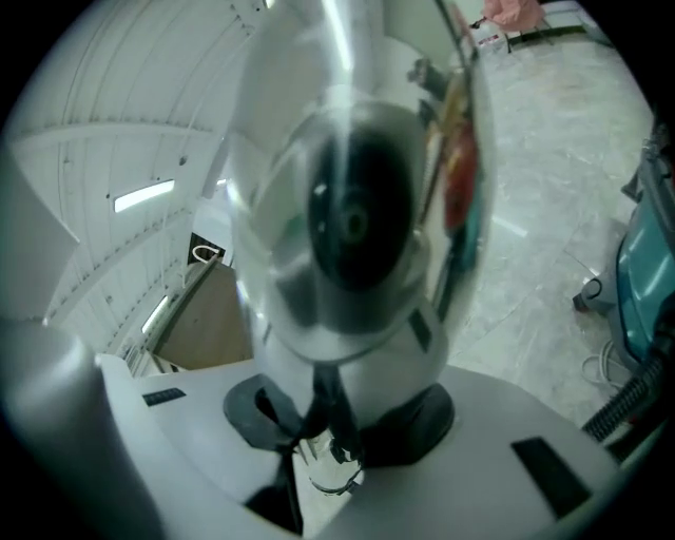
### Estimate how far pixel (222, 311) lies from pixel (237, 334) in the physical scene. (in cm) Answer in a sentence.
The Euclidean distance from pixel (237, 334) to pixel (222, 311) measures 10.7 cm.

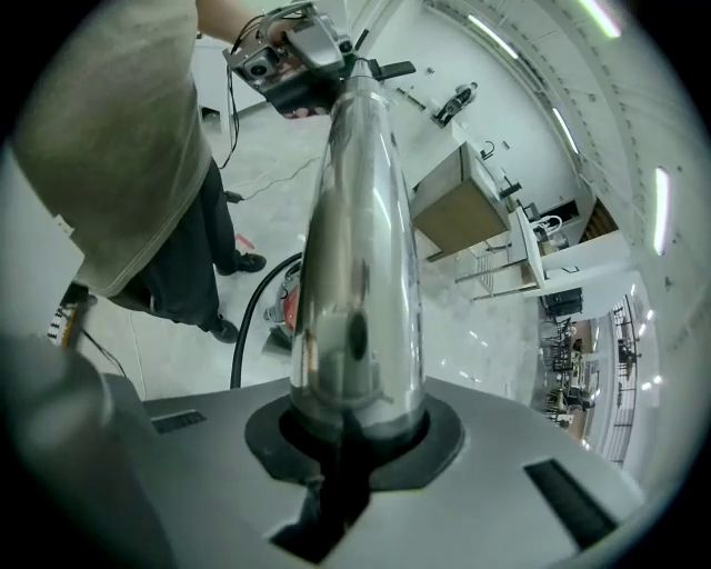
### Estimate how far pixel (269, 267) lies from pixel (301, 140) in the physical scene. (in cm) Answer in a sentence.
The Euclidean distance from pixel (301, 140) to pixel (269, 267) measures 121.0 cm.

